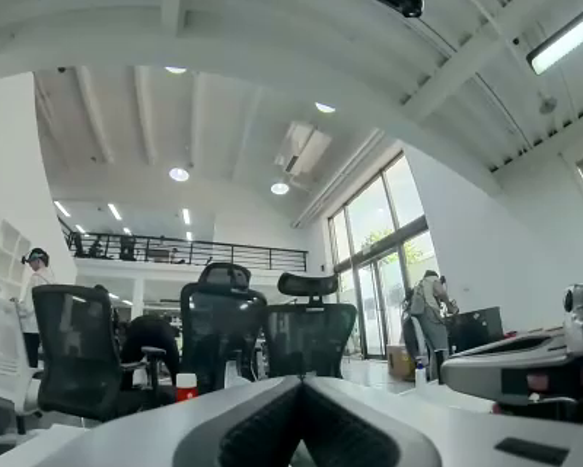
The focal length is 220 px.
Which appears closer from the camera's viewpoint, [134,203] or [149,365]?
[149,365]

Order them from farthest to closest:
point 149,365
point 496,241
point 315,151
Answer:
1. point 315,151
2. point 496,241
3. point 149,365

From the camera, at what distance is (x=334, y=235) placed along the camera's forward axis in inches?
242.29

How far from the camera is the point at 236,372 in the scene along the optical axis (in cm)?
93.7

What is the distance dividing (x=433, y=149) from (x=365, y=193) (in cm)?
338.1

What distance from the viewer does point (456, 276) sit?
2.783 metres

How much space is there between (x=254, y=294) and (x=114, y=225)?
6038 mm

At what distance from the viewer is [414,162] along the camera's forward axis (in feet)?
12.185

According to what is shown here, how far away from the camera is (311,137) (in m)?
4.582

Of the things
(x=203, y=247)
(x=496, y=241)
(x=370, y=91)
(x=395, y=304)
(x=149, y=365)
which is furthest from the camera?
(x=203, y=247)

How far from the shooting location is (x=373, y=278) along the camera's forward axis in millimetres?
4666

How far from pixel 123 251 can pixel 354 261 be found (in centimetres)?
600.5

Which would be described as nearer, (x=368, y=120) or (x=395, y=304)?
(x=368, y=120)

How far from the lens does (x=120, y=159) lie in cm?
516.4

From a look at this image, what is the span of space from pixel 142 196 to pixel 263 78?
5452 mm

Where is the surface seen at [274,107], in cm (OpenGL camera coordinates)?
(-35.0, 263.6, -438.6)

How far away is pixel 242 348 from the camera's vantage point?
3.595 ft

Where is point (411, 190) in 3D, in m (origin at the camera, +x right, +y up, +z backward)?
(2.302, 0.880, -3.972)

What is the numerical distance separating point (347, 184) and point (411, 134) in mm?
3354

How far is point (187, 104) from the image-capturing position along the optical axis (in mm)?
4422

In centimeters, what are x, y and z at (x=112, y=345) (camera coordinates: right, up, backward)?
(-79.2, -46.1, -73.8)

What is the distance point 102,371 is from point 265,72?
190.6cm

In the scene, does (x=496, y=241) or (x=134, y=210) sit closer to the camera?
(x=496, y=241)
